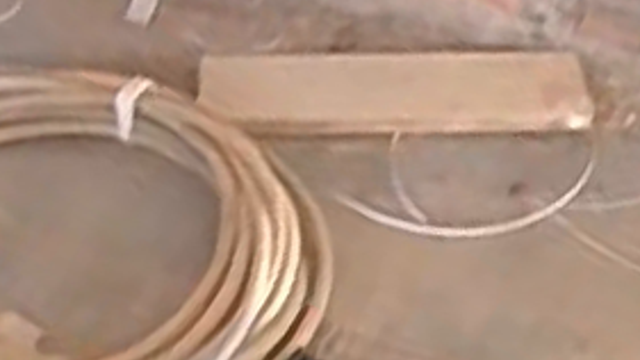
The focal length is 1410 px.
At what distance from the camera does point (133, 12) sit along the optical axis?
141.3cm

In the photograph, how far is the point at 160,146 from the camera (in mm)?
1217

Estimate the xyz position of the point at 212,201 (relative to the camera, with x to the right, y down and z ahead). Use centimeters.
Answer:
(-8.7, 1.8, 115.8)

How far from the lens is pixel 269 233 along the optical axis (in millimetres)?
1110

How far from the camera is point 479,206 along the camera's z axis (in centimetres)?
121.0

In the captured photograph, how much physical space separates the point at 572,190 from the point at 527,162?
0.162 feet

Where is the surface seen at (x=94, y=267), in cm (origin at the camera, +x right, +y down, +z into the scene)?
(-17.7, 6.9, 111.8)

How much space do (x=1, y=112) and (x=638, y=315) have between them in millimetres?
574

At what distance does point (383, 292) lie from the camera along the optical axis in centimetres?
110.2

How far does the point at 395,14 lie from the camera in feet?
4.61

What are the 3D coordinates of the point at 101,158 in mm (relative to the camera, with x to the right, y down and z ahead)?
(-187, -18, 1220)

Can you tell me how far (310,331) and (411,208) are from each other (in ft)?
0.61

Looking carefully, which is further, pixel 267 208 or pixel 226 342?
pixel 267 208

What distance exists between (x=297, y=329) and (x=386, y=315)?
0.07 metres

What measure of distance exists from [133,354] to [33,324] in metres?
0.10

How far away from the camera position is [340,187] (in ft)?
4.01

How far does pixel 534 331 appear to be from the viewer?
3.510ft

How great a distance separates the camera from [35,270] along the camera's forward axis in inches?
44.56

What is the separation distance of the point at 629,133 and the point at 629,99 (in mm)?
57
